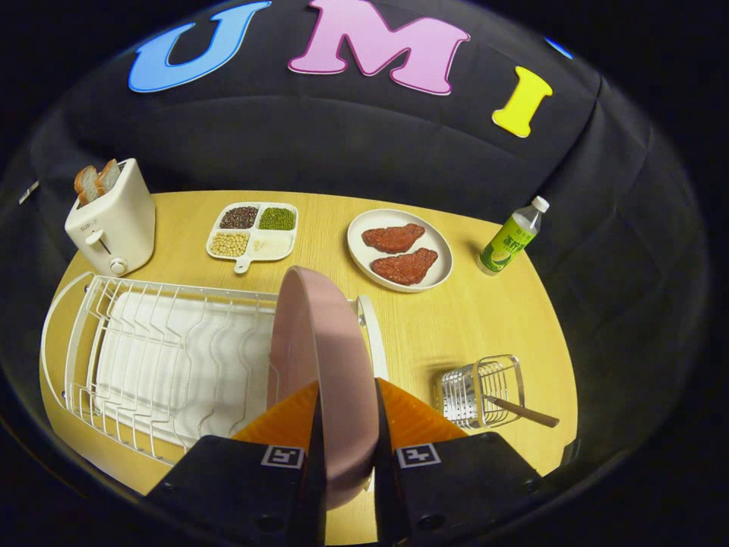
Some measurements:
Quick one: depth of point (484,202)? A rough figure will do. 71 cm
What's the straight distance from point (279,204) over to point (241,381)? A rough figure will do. 36 cm
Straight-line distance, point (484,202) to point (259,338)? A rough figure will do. 76 cm
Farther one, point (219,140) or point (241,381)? Point (219,140)
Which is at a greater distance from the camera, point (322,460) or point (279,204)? Point (279,204)
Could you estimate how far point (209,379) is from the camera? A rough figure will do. 22 cm
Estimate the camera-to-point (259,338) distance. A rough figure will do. 28 cm
